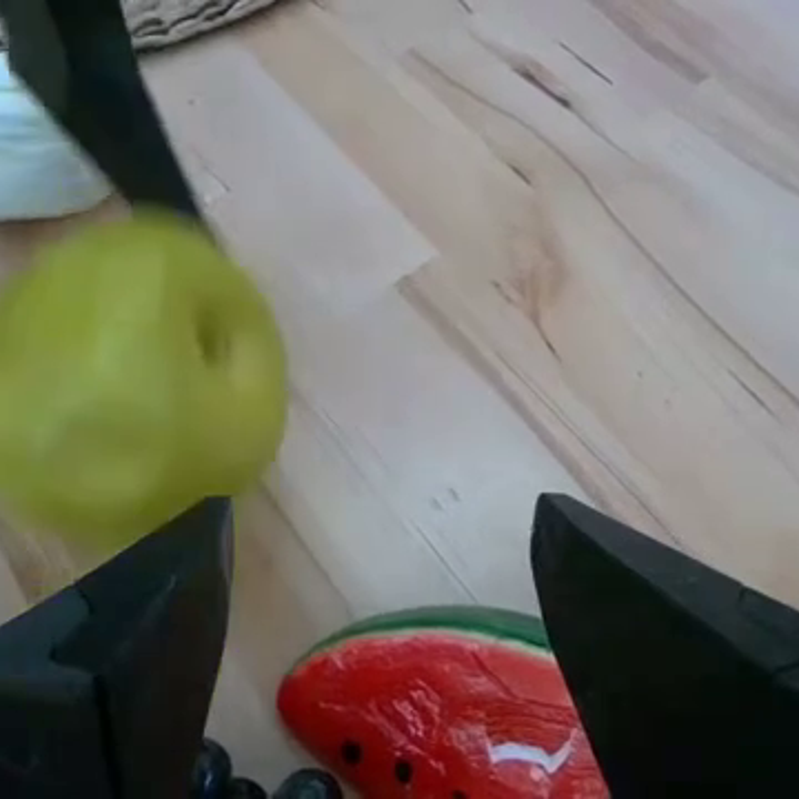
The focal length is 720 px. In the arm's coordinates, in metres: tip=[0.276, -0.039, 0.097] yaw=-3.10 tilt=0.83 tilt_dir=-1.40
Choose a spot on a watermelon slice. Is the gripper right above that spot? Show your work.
Watermelon slice: at (433, 700)
Going straight down, the gripper lands at: (409, 614)
Gap right in the picture ≈ 0.004 m
Gap up in the picture ≈ -0.019 m
Picture right, in the arm's axes = (cos(yaw), sin(yaw)) = (cos(-3.10), sin(-3.10)) = (-0.999, -0.042)
Picture up, in the arm's axes = (-sin(yaw), cos(yaw)) = (0.042, -0.999)
Move = gap right * picture right + gap up * picture up = 0.004 * (-0.999, -0.042) + (-0.019) * (0.042, -0.999) = (-0.005, 0.019) m
Goal = tip + move = (0.276, -0.039) + (-0.005, 0.019) = (0.271, -0.020) m
Distance to move = sqrt((-0.005)^2 + 0.019^2) = 0.01965 m
Lined up (within 0.02 m)? 0.01965 < 0.02, so yes
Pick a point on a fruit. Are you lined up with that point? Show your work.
Fruit: at (123, 380)
Going straight down, the gripper lands at: (409, 614)
Gap right in the picture ≈ -0.052 m
Gap up in the picture ≈ 0.034 m
Picture right, in the arm's axes = (cos(yaw), sin(yaw)) = (cos(-3.10), sin(-3.10)) = (-0.999, -0.042)
Picture up, in the arm's axes = (-sin(yaw), cos(yaw)) = (0.042, -0.999)
Move = gap right * picture right + gap up * picture up = -0.052 * (-0.999, -0.042) + 0.034 * (0.042, -0.999) = (0.053, -0.032) m
Goal = tip + move = (0.276, -0.039) + (0.053, -0.032) = (0.329, -0.071) m
Distance to move = sqrt(0.053^2 + (-0.032)^2) = 0.062 m
Lined up (within 0.02 m)? 0.062 >= 0.02, so no
